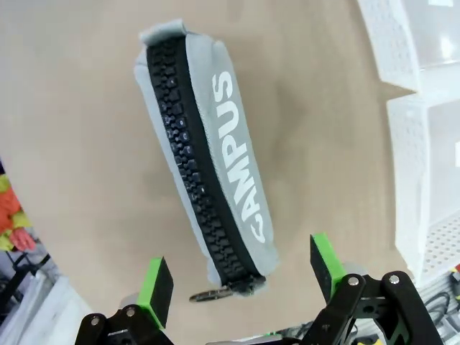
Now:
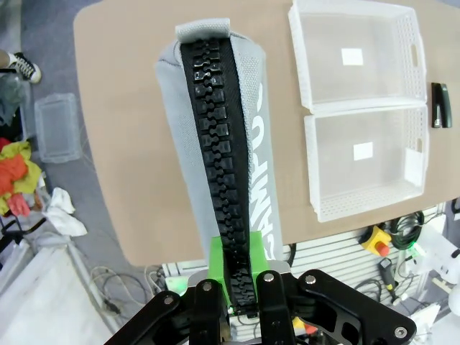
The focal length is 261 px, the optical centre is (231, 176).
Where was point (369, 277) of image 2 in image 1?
[438, 290]
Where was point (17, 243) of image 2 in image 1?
[33, 274]
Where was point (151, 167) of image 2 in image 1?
[116, 233]
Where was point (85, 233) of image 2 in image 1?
hidden
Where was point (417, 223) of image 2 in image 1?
out of view
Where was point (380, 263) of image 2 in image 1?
[452, 274]
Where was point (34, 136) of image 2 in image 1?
hidden
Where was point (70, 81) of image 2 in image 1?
hidden
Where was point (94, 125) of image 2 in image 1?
[17, 174]
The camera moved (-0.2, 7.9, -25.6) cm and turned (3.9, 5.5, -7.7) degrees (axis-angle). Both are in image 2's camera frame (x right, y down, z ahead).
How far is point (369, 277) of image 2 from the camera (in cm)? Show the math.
Match in image 1: (438, 290)
Lens distortion: too large to triangulate
Estimated depth ≈ 82.2 cm
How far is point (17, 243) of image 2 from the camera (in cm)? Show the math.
Match in image 1: (33, 274)
Lens distortion: too large to triangulate
Estimated depth ≈ 142.8 cm
